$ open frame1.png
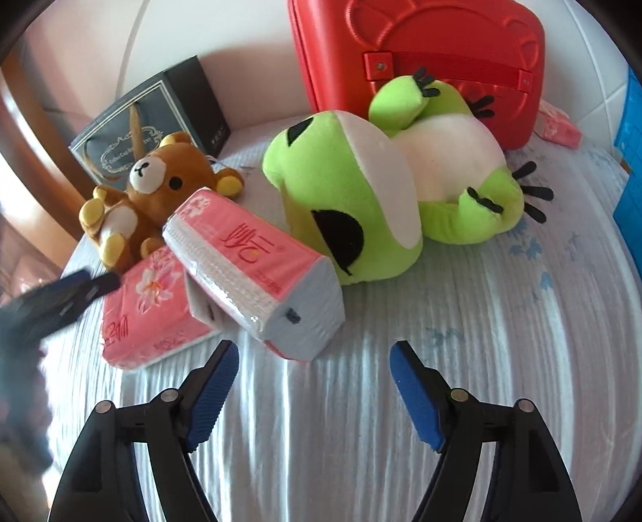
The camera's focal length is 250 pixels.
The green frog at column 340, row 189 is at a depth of 13.3 centimetres.
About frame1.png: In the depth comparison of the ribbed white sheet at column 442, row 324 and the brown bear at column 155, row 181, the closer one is the ribbed white sheet.
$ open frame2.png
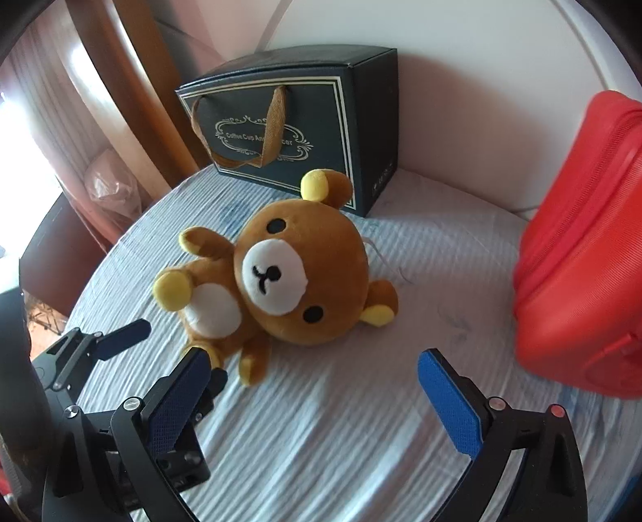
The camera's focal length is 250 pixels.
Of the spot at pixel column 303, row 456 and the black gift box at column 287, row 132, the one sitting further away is the black gift box at column 287, row 132.
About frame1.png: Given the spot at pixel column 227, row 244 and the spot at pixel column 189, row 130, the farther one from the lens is the spot at pixel column 189, row 130.
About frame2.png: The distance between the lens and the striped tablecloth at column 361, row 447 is 16.4 centimetres.
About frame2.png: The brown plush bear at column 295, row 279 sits 15.6 centimetres from the camera.
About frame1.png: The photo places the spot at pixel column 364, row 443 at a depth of 12.8 centimetres.
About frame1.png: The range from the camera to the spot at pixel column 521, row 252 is 17.9 centimetres.
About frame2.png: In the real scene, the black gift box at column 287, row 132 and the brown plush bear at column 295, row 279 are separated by 16.4 centimetres, point to point.
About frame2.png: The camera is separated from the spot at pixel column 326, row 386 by 19.8 centimetres.
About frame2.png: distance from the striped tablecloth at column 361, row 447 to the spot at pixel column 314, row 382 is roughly 7.1 centimetres
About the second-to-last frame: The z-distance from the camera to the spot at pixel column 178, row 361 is 18.0 centimetres.
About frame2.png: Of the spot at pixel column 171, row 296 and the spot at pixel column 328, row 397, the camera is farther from the spot at pixel column 328, row 397.
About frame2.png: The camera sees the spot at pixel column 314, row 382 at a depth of 20.0 centimetres.
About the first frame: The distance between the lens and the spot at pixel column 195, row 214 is 14.1 centimetres.
